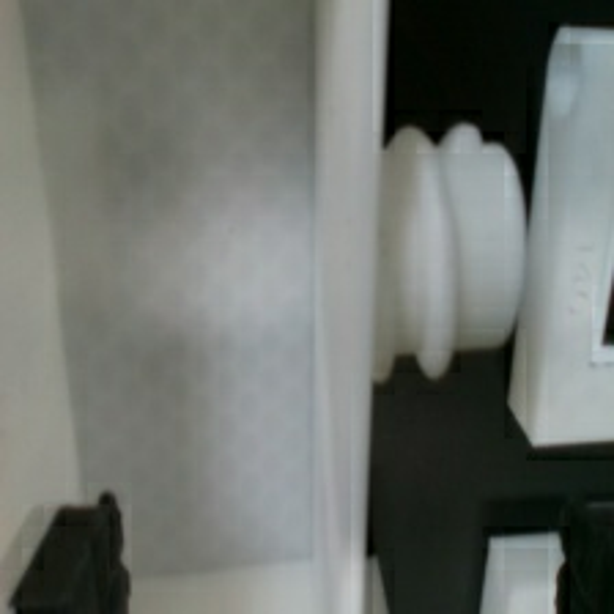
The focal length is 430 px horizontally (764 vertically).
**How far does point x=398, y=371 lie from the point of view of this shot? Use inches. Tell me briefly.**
The camera is 4.5 inches from point x=398, y=371.

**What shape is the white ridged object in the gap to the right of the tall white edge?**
Roughly cylindrical, with raised rings

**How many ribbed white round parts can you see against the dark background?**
I can see one ribbed white round part.

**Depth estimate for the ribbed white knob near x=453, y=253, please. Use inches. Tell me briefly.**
About 2.7 inches from the camera.

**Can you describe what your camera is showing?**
A blurry close-up shows a light grey surface bordered by white edges on the left, with a ridged white round part and other white pieces against a dark background on the right, and dark gripper tips at the bottom corners.

